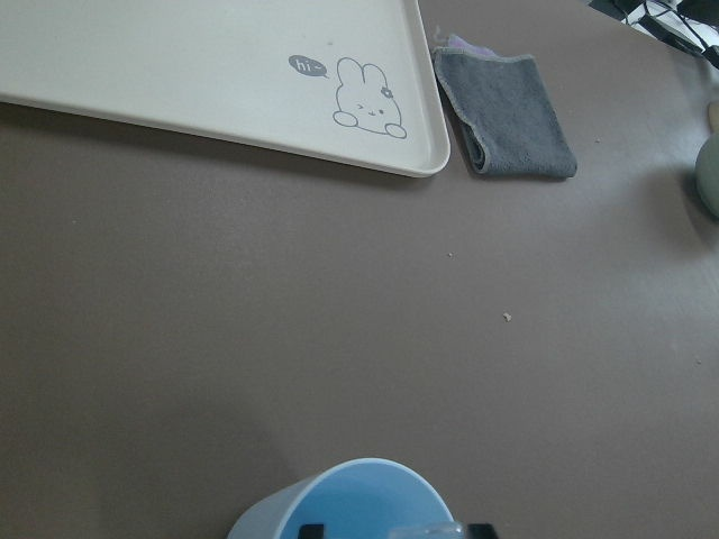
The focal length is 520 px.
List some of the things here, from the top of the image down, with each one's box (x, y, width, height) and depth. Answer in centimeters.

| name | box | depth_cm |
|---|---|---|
| white tray | [0, 0, 449, 176] | 36.9 |
| gray cloth | [434, 47, 143, 132] | 43.7 |
| light blue cup | [228, 458, 225, 81] | 21.1 |

